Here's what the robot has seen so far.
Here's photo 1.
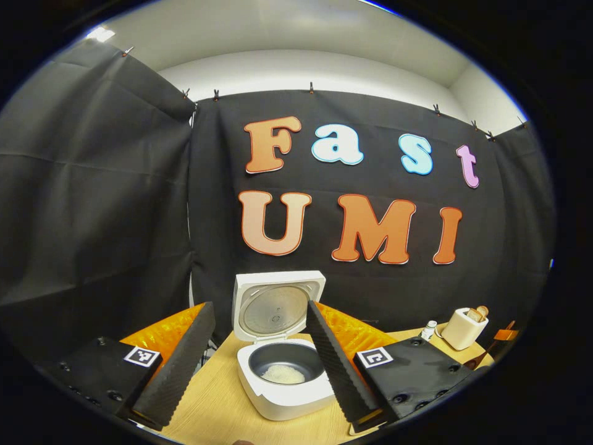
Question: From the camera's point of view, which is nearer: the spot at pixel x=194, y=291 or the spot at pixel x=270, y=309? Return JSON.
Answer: {"value": "spot at pixel x=270, y=309"}

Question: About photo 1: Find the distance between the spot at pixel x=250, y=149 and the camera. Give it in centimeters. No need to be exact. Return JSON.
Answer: {"value_cm": 87}

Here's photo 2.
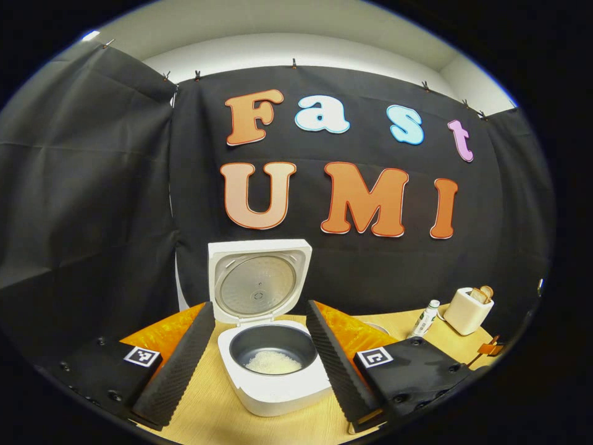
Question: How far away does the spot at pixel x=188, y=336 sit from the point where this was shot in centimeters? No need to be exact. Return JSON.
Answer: {"value_cm": 8}

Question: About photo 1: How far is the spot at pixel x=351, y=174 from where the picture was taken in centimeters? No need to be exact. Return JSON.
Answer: {"value_cm": 80}

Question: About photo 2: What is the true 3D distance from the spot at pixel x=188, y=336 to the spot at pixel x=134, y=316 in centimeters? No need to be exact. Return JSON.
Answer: {"value_cm": 76}

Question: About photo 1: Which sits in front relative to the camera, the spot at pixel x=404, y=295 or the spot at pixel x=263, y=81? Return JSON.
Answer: {"value": "spot at pixel x=404, y=295"}

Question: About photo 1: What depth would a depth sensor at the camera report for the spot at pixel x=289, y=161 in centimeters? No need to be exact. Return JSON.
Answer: {"value_cm": 84}

